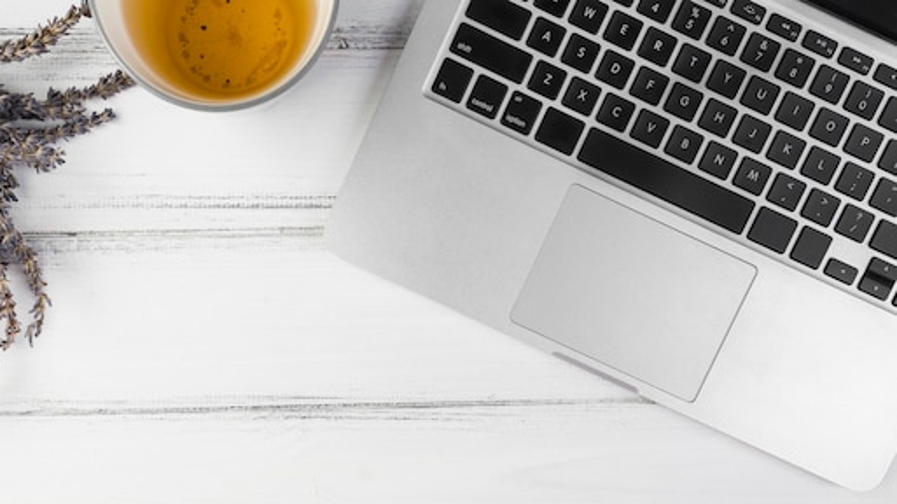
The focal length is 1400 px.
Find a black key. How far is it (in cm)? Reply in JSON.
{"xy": [667, 181], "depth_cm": 71.8}
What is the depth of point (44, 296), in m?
0.739
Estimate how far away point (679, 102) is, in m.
0.712
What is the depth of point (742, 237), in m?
0.719
